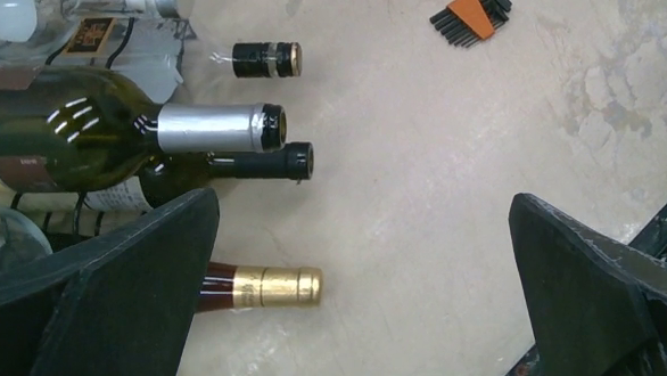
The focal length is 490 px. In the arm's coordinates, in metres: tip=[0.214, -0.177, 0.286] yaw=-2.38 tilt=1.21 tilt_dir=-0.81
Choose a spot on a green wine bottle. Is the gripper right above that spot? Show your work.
Green wine bottle: at (174, 173)
Going straight down, the gripper lands at: (368, 270)
Gap right in the image ~ -0.142 m
Gap up in the image ~ 0.061 m
Image right, in the arm's axes = (cos(yaw), sin(yaw)) = (cos(-2.38), sin(-2.38)) = (-0.724, -0.690)
Image up, in the arm's axes = (-sin(yaw), cos(yaw)) = (0.690, -0.724)
Move = gap right * image right + gap up * image up = -0.142 * (-0.724, -0.690) + 0.061 * (0.690, -0.724) = (0.145, 0.054) m
Target = tip + move = (0.214, -0.177) + (0.145, 0.054) = (0.359, -0.123) m
Distance to move = sqrt(0.145**2 + 0.054**2) = 0.155 m
Lined up (within 0.02 m)? 0.155 >= 0.02, so no
